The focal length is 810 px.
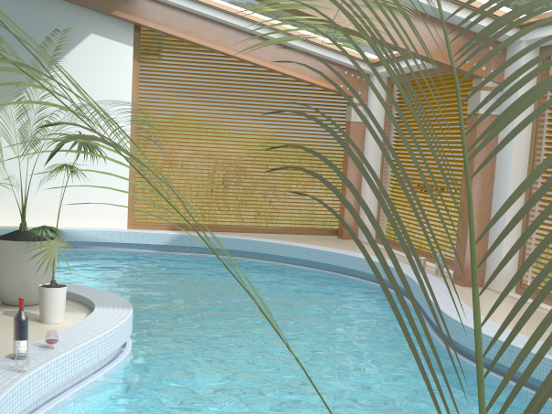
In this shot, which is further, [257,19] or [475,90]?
[257,19]

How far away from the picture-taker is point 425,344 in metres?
8.25

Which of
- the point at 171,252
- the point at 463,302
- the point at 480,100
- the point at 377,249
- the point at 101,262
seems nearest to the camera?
the point at 377,249

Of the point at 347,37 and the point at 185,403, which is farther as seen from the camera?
the point at 185,403

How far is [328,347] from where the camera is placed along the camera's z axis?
784 centimetres

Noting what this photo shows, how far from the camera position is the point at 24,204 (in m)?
7.80

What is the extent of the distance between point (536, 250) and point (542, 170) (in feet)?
0.41

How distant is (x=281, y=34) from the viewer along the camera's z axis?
14385 mm

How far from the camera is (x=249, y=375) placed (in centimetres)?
671

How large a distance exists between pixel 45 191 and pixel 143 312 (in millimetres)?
6113

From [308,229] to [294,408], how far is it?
386 inches

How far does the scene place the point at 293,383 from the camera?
6.56 metres

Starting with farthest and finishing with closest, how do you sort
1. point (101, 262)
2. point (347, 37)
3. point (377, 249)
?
point (101, 262), point (347, 37), point (377, 249)

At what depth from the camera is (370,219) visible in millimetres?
1126

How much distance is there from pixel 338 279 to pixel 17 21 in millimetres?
7082

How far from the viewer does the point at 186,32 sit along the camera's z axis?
14.3 m

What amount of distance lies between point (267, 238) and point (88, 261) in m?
3.57

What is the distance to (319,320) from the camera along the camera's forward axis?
29.9 feet

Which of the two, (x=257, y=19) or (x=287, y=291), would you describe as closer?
(x=287, y=291)

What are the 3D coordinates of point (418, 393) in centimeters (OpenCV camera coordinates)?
(115, 150, 650)

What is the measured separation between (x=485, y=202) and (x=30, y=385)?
685 cm

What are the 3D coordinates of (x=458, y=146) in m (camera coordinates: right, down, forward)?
(2.76, -0.90, 12.50)

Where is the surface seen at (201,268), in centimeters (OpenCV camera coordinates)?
(-115, 95, 1243)
